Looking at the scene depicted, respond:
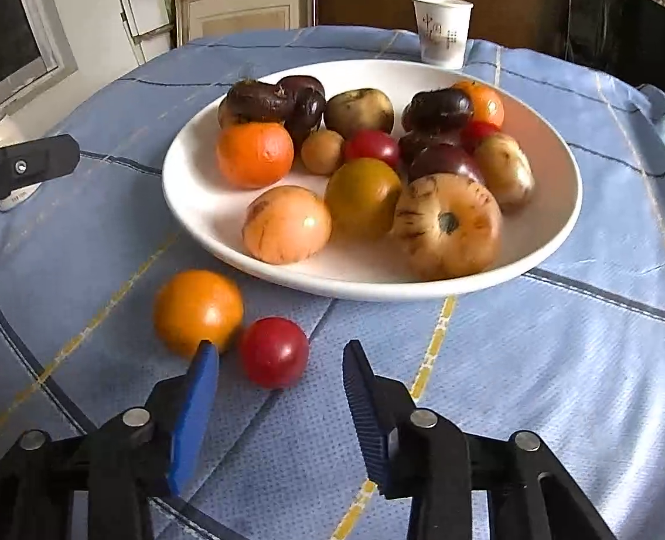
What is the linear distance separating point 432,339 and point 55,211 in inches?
11.87

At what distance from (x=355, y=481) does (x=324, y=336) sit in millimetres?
64

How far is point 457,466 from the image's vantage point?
0.063 metres

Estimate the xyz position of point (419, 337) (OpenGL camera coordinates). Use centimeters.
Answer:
(3.9, -3.0, -15.4)

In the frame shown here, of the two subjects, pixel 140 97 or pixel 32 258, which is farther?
pixel 140 97

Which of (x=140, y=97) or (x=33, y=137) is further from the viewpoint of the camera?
(x=33, y=137)

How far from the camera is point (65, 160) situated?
0.122m

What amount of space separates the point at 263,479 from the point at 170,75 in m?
0.516

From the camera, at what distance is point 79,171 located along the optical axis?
0.911 ft

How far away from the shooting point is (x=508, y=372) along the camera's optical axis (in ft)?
0.458

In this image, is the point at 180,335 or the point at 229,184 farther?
the point at 229,184

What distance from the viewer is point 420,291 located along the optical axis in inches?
4.87

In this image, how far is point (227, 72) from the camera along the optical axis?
0.404m

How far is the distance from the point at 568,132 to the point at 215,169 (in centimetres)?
31.3

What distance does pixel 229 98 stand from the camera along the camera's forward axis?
0.621ft

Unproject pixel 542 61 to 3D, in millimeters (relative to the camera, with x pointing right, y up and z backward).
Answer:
(311, 285, -386)

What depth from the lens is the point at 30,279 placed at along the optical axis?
0.619ft

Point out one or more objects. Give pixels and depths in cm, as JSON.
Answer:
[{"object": "red fruit", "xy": [272, 352], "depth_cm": 12.9}, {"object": "plate", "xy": [555, 223], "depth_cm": 14.9}, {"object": "orange fruit", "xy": [198, 311], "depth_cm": 13.5}]
